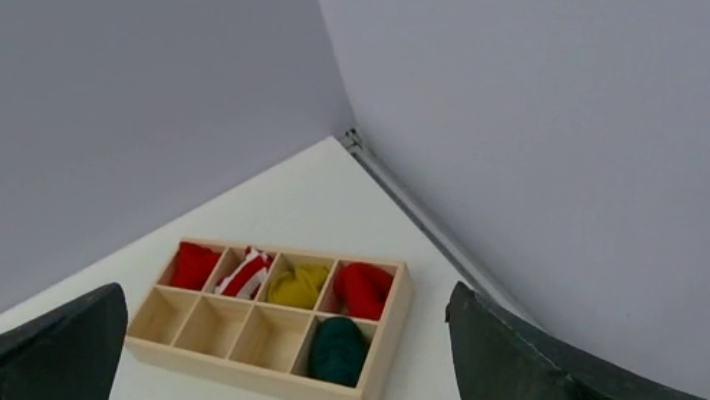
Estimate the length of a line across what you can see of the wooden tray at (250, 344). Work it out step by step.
Real span ~ 15.9 cm
Edge pixels: (251, 388), (285, 249)
Span in pixels = sqrt((285 - 251)**2 + (388 - 249)**2) = 143 px
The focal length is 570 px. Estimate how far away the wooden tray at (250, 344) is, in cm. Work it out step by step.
Distance from the camera = focal length * real span / span in pixels = 570 * 15.9 / 143 = 63.4 cm
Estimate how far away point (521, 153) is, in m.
0.473
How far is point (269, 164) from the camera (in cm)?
87.9
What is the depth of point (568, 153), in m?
0.412
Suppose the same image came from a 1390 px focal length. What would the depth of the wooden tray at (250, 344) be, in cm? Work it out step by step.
Distance from the camera = focal length * real span / span in pixels = 1390 * 15.9 / 143 = 154.6 cm
